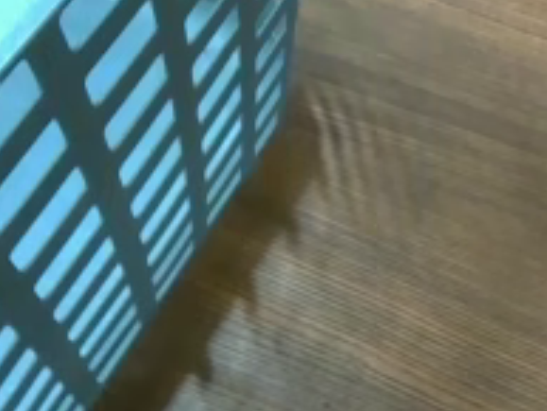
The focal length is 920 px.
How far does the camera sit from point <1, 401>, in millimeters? Approximately 265 millimeters.
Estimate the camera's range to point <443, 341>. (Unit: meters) About 0.404 meters.
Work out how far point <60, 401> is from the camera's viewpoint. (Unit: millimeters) Close to 322 millimeters.
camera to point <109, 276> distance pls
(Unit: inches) Roughly 11.6 inches.
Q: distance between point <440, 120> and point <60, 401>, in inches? That's roughly 8.9 inches.
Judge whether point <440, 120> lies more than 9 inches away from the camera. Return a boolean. True
